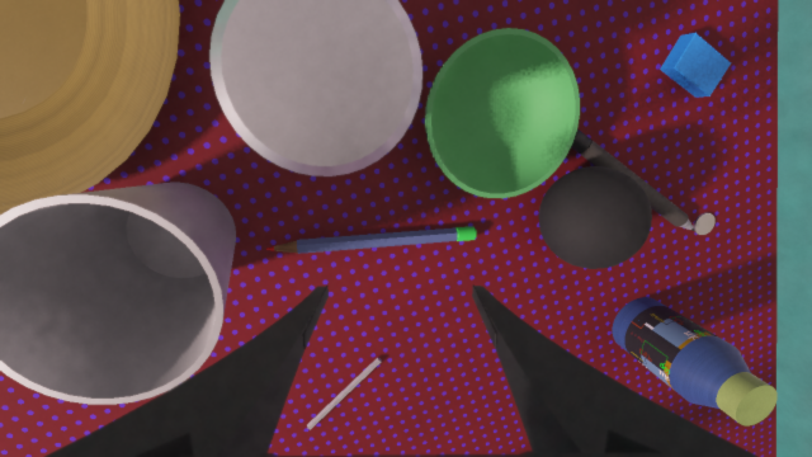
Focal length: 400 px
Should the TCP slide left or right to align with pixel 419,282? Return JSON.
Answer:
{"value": "right"}
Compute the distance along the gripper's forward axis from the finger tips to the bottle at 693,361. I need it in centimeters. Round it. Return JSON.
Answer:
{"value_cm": 8}
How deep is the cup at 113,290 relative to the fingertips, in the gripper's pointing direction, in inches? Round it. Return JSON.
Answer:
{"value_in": 2}
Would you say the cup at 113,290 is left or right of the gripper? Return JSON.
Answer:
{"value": "left"}
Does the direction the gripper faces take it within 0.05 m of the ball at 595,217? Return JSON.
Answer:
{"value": false}
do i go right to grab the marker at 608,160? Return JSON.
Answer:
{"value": true}
